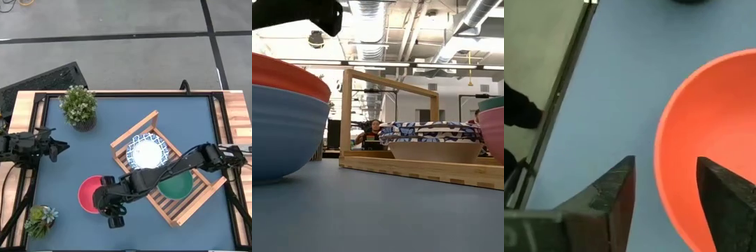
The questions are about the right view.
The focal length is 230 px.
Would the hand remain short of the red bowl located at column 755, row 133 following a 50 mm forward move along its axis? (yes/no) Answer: yes
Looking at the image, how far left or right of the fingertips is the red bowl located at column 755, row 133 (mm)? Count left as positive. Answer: -94
